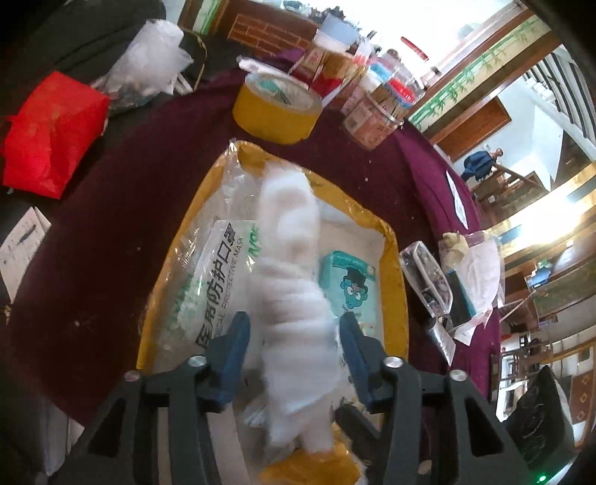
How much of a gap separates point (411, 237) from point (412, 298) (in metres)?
0.11

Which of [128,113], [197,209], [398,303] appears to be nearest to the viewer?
[197,209]

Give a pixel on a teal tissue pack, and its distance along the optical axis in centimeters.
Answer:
[348, 284], 19.1 centimeters

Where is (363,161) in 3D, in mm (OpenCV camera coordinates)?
(114, -156, 340)

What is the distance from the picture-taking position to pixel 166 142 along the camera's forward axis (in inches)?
7.10

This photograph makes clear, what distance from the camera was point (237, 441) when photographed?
0.10 m

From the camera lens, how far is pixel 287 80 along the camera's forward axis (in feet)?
0.83

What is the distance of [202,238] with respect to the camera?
0.12 m

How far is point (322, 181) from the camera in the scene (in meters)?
0.20

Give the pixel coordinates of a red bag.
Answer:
(52, 134)

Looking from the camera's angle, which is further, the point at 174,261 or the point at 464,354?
the point at 464,354

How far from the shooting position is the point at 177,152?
0.602 feet

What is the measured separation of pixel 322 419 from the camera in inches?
4.27

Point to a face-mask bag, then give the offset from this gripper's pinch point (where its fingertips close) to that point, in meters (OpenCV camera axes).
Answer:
(212, 284), offset (-0.041, -0.021, -0.019)

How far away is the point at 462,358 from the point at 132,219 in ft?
1.62

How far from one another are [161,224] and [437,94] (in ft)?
5.08

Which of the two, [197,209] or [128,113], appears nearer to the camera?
[197,209]

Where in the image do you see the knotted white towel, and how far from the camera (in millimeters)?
(294, 299), 128 millimeters

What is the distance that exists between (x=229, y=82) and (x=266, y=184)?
0.22 m

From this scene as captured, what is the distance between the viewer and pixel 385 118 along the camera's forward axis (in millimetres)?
301

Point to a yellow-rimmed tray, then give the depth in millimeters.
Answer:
[391,239], 231 millimeters

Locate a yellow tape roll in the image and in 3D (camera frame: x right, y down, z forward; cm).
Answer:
(278, 108), at (-1.8, -16.4, 21.6)

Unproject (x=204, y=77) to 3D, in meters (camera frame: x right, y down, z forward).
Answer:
(-0.381, -0.761, 0.697)
